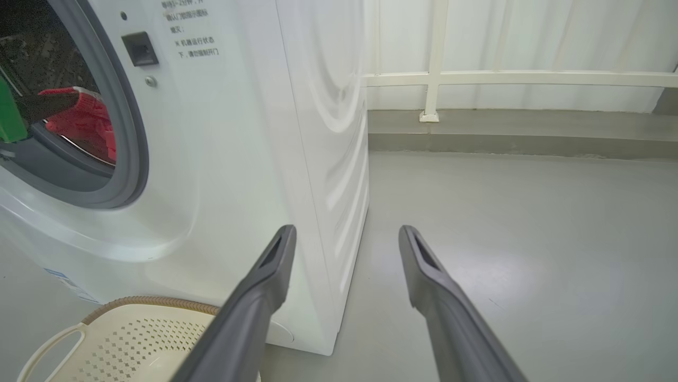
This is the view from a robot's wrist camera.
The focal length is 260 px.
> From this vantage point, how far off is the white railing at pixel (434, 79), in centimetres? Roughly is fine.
Roughly 83 centimetres from the viewpoint.
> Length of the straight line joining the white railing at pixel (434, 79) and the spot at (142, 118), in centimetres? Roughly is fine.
Looks like 84 centimetres.
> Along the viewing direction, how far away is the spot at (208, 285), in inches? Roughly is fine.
13 inches, roughly.
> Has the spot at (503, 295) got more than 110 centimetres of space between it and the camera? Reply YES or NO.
NO
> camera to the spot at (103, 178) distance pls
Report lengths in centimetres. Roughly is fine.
34 centimetres or so.
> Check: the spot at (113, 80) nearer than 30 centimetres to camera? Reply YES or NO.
YES
